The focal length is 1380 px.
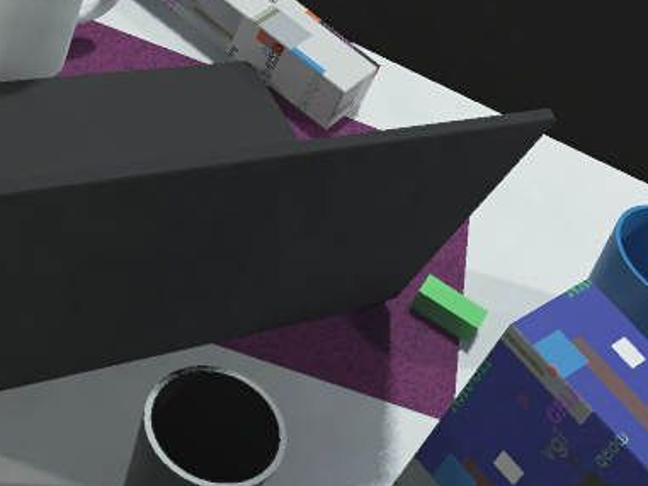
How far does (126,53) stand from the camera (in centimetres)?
93.5

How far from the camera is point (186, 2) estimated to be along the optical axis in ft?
3.18

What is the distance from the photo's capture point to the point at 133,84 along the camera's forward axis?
899 mm

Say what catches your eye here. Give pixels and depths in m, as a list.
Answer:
- mug [21,16]: 0.838 m

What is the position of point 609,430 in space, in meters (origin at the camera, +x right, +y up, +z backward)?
(0.121, -0.080, -0.578)

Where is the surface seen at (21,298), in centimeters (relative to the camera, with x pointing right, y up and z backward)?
(-13.8, -2.5, -64.0)

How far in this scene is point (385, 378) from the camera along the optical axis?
827mm

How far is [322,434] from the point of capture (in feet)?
2.57

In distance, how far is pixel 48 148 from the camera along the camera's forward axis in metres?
0.84

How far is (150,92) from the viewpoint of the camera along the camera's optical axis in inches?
35.43

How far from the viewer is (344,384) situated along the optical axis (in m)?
0.81
